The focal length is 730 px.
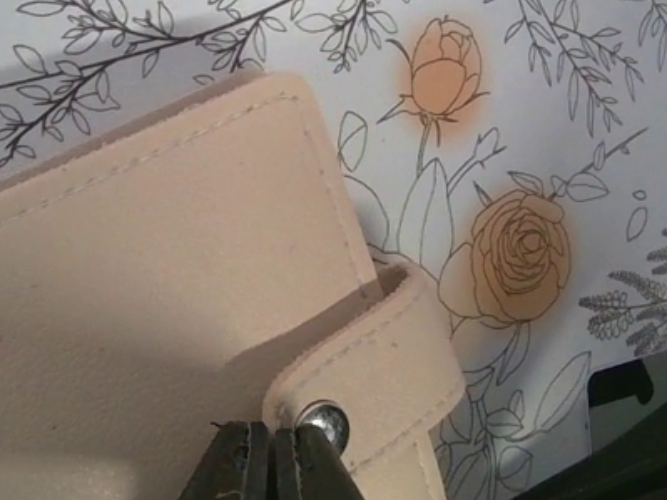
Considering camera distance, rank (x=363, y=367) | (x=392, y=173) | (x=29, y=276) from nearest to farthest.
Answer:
(x=29, y=276) < (x=363, y=367) < (x=392, y=173)

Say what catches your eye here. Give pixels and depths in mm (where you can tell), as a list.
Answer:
- snap (328,418)
- card holder (86,305): 88 mm
- strap (386,355): 108 mm

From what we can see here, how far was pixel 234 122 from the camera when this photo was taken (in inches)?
3.76

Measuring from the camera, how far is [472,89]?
5.49 inches

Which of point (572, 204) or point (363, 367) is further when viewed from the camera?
point (572, 204)

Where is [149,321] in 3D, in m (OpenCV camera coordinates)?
(-0.024, 0.009, 0.092)

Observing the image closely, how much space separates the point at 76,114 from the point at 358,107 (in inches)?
1.93

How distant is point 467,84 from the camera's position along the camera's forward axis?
0.455 feet

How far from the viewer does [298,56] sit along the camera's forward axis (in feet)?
0.39

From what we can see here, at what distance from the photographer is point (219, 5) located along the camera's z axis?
4.43 inches

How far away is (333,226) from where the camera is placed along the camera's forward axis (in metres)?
0.10

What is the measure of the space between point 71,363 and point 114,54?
0.152 feet

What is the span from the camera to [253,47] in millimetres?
116

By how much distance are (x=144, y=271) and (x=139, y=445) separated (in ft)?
0.08

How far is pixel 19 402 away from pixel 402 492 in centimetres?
6.1

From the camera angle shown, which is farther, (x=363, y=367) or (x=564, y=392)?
(x=564, y=392)

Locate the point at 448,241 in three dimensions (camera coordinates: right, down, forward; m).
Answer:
(0.021, -0.002, 0.139)

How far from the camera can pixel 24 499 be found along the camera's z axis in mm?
90
